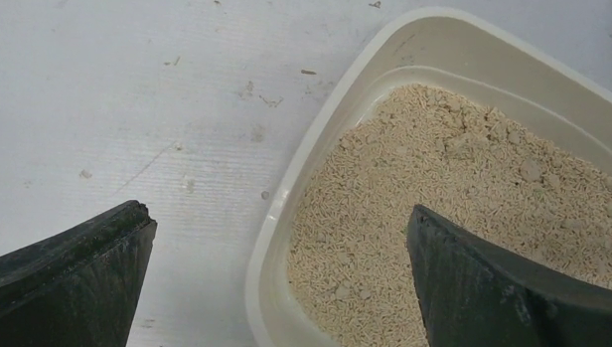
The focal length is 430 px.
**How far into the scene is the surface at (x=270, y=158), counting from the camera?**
34.5 centimetres

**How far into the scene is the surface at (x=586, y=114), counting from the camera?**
33.7 centimetres

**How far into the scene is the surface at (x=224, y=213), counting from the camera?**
33.2 centimetres

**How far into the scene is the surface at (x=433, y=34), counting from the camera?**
31.9 centimetres

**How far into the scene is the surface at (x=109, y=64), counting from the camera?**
33.4 centimetres

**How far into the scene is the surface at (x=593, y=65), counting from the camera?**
41.4 centimetres

